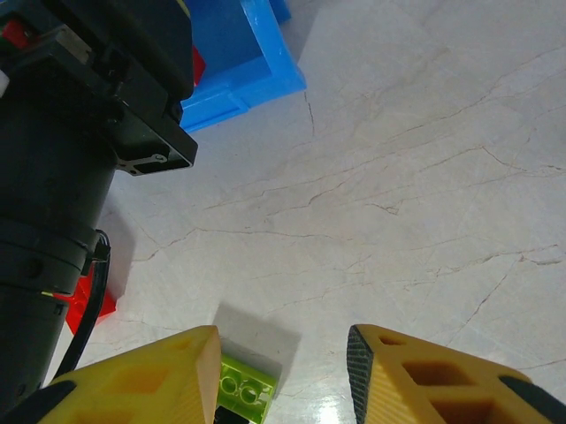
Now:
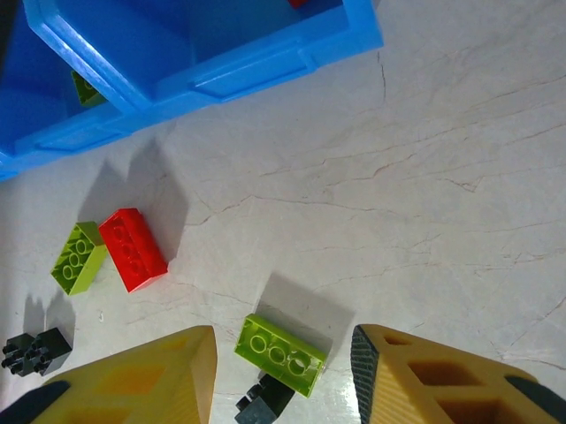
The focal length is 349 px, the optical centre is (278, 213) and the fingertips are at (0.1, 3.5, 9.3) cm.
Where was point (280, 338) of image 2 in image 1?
[231, 368]
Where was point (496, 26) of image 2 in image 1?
[401, 71]
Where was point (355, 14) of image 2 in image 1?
[276, 63]
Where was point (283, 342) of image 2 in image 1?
[234, 371]
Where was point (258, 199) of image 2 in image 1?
[203, 231]
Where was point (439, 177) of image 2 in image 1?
[366, 202]
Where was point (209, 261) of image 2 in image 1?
[157, 296]
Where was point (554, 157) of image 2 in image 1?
[458, 181]
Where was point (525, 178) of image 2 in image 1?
[438, 200]
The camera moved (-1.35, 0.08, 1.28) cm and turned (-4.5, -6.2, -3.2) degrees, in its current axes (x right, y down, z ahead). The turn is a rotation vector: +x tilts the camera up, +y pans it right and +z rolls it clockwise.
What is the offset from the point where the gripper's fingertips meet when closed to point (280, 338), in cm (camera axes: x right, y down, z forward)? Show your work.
In image 1: (231, 368)
Lens distortion: small
With the camera's turn undone = (231, 368) rotated by (4.5, 6.2, 3.2) degrees = (262, 333)
Disparity in x = 262 - 280 = -18 px
Pixels from centre = 262 - 278 = -16 px
Depth = (focal length * move right - pixels from centre * move ahead) / disparity = (349 * (-1.35) - (-16) * 1.28) / (-18) = (-471.15 - (-20.48)) / (-18) = -450.67 / (-18) = 25.0 cm
Right of the camera ~ 0.1 cm
Down from the camera ~ 9.1 cm
From the fingertips = (right, down, depth) - fingertips = (0.1, 9.1, 25.0) - (0.1, 3.5, 9.3) = (0.0, 5.6, 15.7) cm
Between the fingers? no
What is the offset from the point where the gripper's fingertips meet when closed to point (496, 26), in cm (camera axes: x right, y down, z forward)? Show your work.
In image 1: (401, 71)
Lens distortion: small
With the camera's turn undone = (401, 71) rotated by (4.5, 6.2, 3.2) degrees = (460, 39)
Disparity in x = 460 - 496 = -36 px
Pixels from centre = 460 - 278 = 182 px
Depth = (focal length * move right - pixels from centre * move ahead) / disparity = (349 * (-1.35) - 182 * 1.28) / (-36) = (-471.15 - 232.96) / (-36) = -704.11 / (-36) = 19.6 cm
Right of the camera ~ 12.4 cm
Down from the camera ~ -10.6 cm
From the fingertips = (right, down, depth) - fingertips = (12.4, -10.6, 19.6) - (0.1, 3.5, 9.3) = (12.3, -14.1, 10.3) cm
Between the fingers? no
